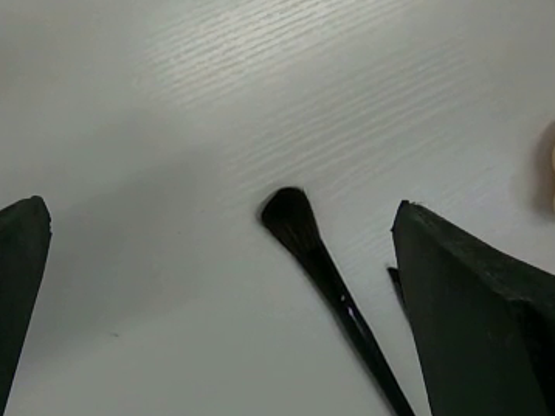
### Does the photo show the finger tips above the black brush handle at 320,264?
Yes.

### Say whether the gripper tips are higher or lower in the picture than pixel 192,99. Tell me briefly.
In the picture, the gripper tips appear lower than pixel 192,99.

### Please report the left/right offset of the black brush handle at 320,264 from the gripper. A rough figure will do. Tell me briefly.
About 4 cm right, I think.

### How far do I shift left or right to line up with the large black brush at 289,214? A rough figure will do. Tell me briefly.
Something like 3 cm right.

